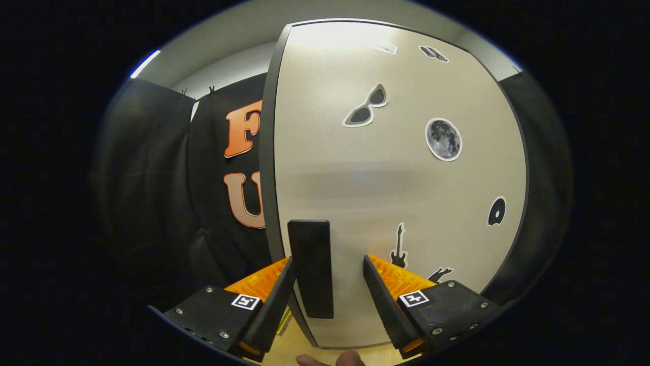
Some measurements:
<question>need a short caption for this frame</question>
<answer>Gripper facing a sticker-covered pale door</answer>
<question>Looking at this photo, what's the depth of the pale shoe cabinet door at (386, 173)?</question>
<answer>14 centimeters.</answer>
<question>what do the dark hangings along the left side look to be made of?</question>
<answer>Black fabric</answer>
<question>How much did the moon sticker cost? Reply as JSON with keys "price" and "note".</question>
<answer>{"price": null, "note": "can't tell the cost from a photo"}</answer>
